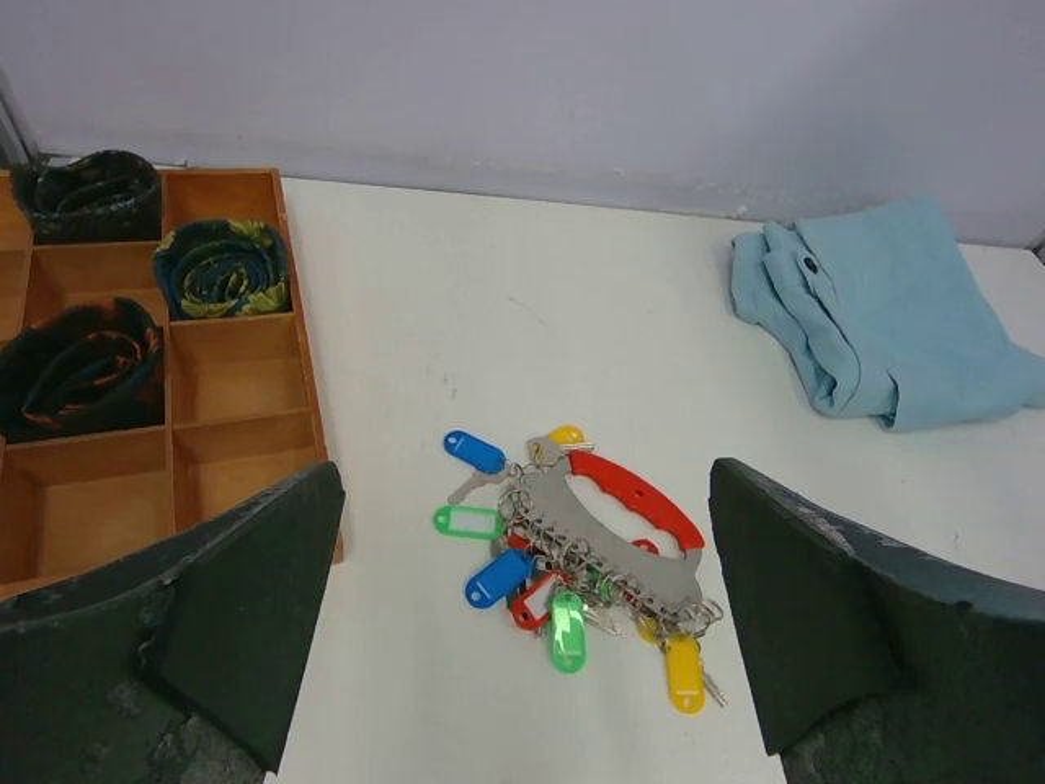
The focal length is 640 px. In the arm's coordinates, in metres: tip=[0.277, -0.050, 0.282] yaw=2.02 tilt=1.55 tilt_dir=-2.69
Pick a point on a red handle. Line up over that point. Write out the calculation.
Red handle: at (614, 481)
Where the gripper would land: (436, 720)
Error right in the image ≈ 0.117 m
Error up in the image ≈ 0.164 m
Image right, in the arm's axes = (cos(yaw), sin(yaw)) = (cos(2.02), sin(2.02)) = (-0.434, 0.901)
Image up, in the arm's axes = (-sin(yaw), cos(yaw)) = (-0.901, -0.434)
Move = error right · image right + error up · image up = 0.117 · (-0.434, 0.901) + 0.164 · (-0.901, -0.434) = (-0.199, 0.034) m
New position = tip + move = (0.277, -0.050) + (-0.199, 0.034) = (0.078, -0.016) m
Distance to move = √((-0.199)² + 0.034²) = 0.202 m
Lined up already (within 0.02 m)? 0.202 ≥ 0.02, so no
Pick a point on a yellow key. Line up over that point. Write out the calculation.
Yellow key: at (680, 649)
Where the gripper would land: (436, 720)
Error right in the image ≈ 0.152 m
Error up in the image ≈ 0.046 m
Image right, in the arm's axes = (cos(yaw), sin(yaw)) = (cos(2.02), sin(2.02)) = (-0.434, 0.901)
Image up, in the arm's axes = (-sin(yaw), cos(yaw)) = (-0.901, -0.434)
Move = error right · image right + error up · image up = 0.152 · (-0.434, 0.901) + 0.046 · (-0.901, -0.434) = (-0.107, 0.117) m
New position = tip + move = (0.277, -0.050) + (-0.107, 0.117) = (0.170, 0.067) m
Distance to move = √((-0.107)² + 0.117²) = 0.159 m
Lined up already (within 0.02 m)? 0.159 ≥ 0.02, so no
